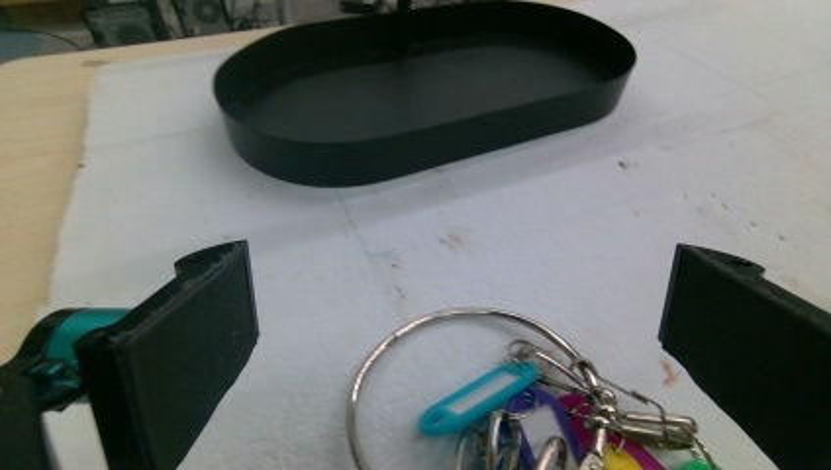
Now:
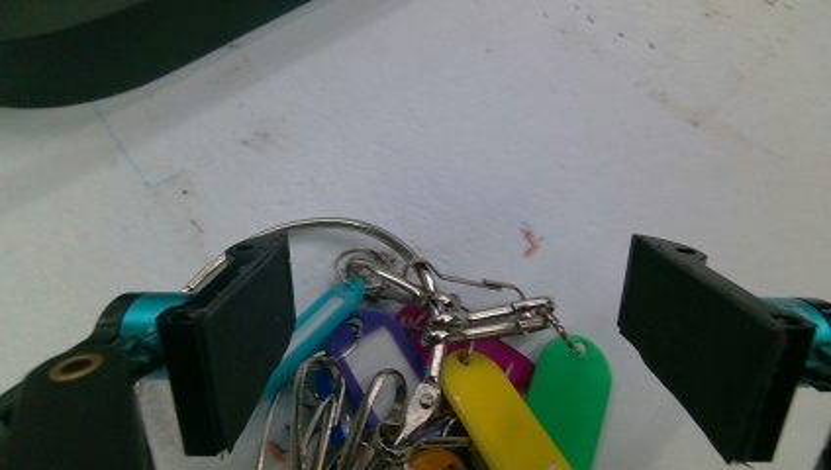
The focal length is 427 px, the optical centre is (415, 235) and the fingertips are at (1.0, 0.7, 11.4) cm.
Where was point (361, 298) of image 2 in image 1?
[535, 377]
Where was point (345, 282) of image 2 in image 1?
[518, 363]
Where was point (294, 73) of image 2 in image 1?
[482, 199]
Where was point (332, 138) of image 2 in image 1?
[508, 252]
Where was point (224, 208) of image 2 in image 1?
[422, 284]
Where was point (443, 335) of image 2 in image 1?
[605, 421]
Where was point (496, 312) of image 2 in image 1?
[648, 418]
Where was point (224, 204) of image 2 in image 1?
[422, 281]
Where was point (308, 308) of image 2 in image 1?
[482, 376]
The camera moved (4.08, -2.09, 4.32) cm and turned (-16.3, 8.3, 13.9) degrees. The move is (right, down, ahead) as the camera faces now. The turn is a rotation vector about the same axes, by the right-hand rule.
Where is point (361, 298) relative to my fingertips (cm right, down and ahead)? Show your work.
Match in image 1: (535, 377)
Lens distortion: small
Without the rotation = (535, 377) rotated by (16.3, -8.3, -13.9) degrees = (481, 226)
Disparity in x = 481 - 361 = 120 px
Pixels from centre = 481 - 415 = 66 px
Depth = (focal length · move right - pixels from centre · move ahead) / disparity = (427 · 4.08 - 66 · 4.32) / 120 = (1742.16 - 285.12) / 120 = 1457.04 / 120 = 12.1 cm
Right of the camera = (x - centre x) · depth / focal length = (361 - 415) · 12.1 / 427 = -1.5 cm
Down from the camera = (y - centre y) · depth / focal length = (298 - 235) · 12.1 / 427 = 1.8 cm
Offset = (right, down, depth) - fingertips = (-1.5, 1.8, 12.1) - (1.0, 0.7, 11.4) = (-2.5, 1.1, 0.7) cm
Between the fingers? maybe
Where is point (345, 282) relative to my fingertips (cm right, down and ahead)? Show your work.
Match in image 1: (518, 363)
Lens distortion: small
Without the rotation = (518, 363) rotated by (16.3, -8.3, -13.9) degrees = (464, 218)
Disparity in x = 464 - 345 = 119 px
Pixels from centre = 464 - 415 = 49 px
Depth = (focal length · move right - pixels from centre · move ahead) / disparity = (427 · 4.08 - 49 · 4.32) / 119 = (1742.16 - 211.68) / 119 = 1530.48 / 119 = 12.9 cm
Right of the camera = (x - centre x) · depth / focal length = (345 - 415) · 12.9 / 427 = -2.1 cm
Down from the camera = (y - centre y) · depth / focal length = (282 - 235) · 12.9 / 427 = 1.4 cm
Offset = (right, down, depth) - fingertips = (-2.1, 1.4, 12.9) - (1.0, 0.7, 11.4) = (-3.1, 0.7, 1.5) cm
Between the fingers? maybe
